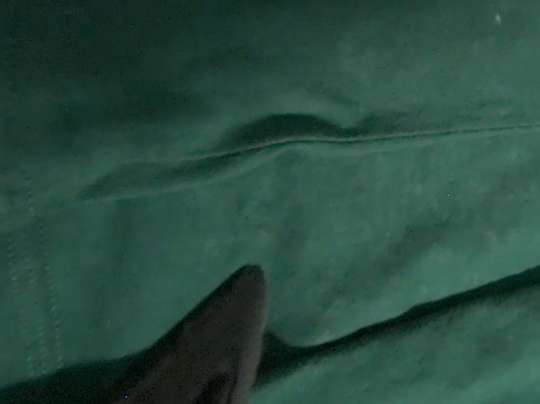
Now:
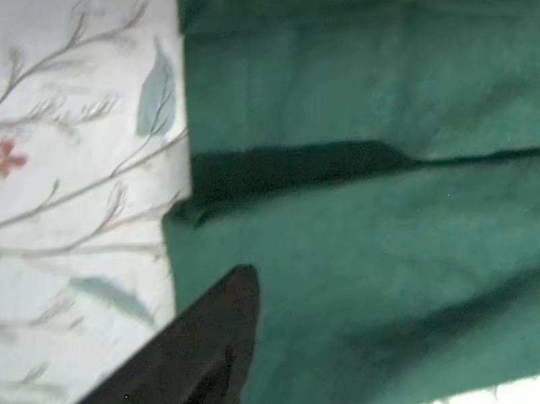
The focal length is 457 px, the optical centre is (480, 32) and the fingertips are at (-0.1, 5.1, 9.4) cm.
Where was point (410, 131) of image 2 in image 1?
[291, 309]
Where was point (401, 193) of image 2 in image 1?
[278, 402]
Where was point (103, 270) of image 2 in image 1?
out of view
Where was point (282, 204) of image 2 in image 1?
out of view
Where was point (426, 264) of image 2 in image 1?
out of view
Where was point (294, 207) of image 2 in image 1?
out of view
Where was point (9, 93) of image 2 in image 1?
out of view
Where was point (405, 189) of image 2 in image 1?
[284, 396]
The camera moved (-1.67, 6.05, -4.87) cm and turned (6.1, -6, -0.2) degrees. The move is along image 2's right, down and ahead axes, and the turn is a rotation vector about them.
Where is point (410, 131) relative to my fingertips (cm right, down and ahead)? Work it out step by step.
Same point in image 1: (291, 309)
Lens distortion: small
With the camera's turn undone = (291, 309) rotated by (-6.1, 6, 0.2) degrees = (332, 367)
Disparity in y = 367 − 131 = 236 px
Pixels from centre = 367 − 32 = 335 px
Depth = (focal length × move down − pixels from centre × move ahead) ÷ disparity = (457 × 6.05 − 335 × (-4.87)) ÷ 236 = (2764.85 − (-1631.45)) ÷ 236 = 4396.3 ÷ 236 = 18.6 cm
Right of the camera ≈ -2.9 cm
Down from the camera ≈ 3.8 cm
Offset = (right, down, depth) − fingertips = (-2.9, 3.8, 18.6) − (-0.1, 5.1, 9.4) = (-2.8, -1.3, 9.2) cm
Between the fingers? no
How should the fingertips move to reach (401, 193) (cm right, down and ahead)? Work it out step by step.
Same point in image 1: (278, 402)
Lens distortion: small
With the camera's turn undone = (278, 402) rotated by (-6.1, 6, 0.2) degrees = (315, 471)
Disparity in y = 471 − 193 = 278 px
Pixels from centre = 471 − 32 = 439 px
Depth = (focal length × move down − pixels from centre × move ahead) ÷ disparity = (457 × 6.05 − 439 × (-4.87)) ÷ 278 = (2764.85 − (-2137.93)) ÷ 278 = 4902.78 ÷ 278 = 17.6 cm
Right of the camera ≈ -3.1 cm
Down from the camera ≈ 5.8 cm
Offset = (right, down, depth) − fingertips = (-3.1, 5.8, 17.6) − (-0.1, 5.1, 9.4) = (-3.0, 0.7, 8.2) cm
Between the fingers? no
